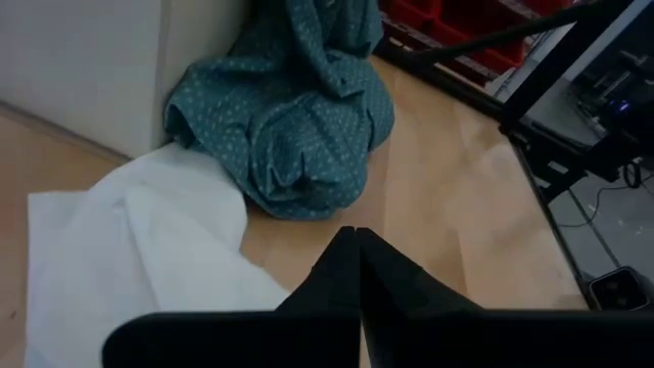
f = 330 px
Of the surface at <448, 255> and the surface at <533, 91>, the more remote from the camera is the surface at <533, 91>.
A string stretched from the surface at <448, 255> to the surface at <290, 45> would measure 23.0 centimeters.
From where the picture was taken, the surface at <290, 45> is about 25.2 centimeters away.
